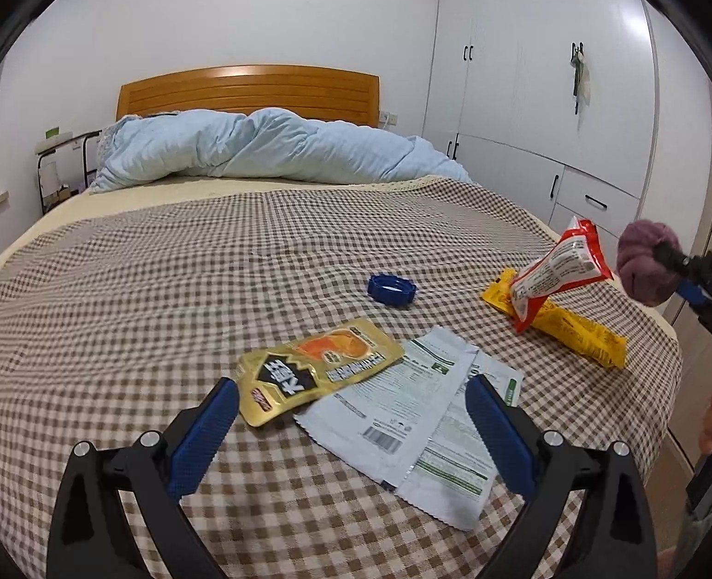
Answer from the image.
In this image, the depth of the point at (389, 537) is roughly ten centimetres.
Looking at the point at (518, 288) and the point at (527, 220), the camera sits closer to the point at (518, 288).
The depth of the point at (427, 207) is sixty-eight centimetres.
Ranking the point at (176, 348) and the point at (497, 163) by depth, the farther comes out as the point at (497, 163).
